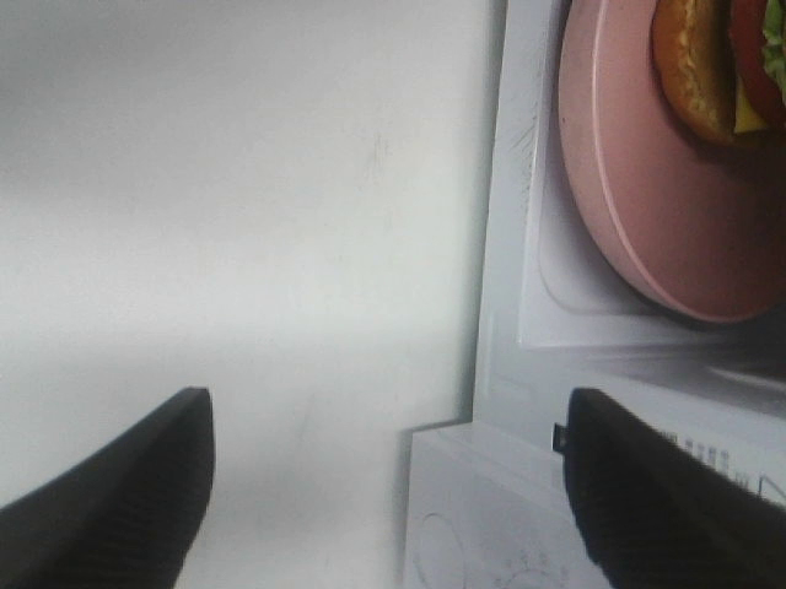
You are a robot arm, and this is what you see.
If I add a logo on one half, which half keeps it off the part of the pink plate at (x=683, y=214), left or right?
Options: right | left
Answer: left
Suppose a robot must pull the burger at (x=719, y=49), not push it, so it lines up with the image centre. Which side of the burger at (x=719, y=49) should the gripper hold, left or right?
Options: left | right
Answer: left
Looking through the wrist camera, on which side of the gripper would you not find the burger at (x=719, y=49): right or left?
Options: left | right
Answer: left
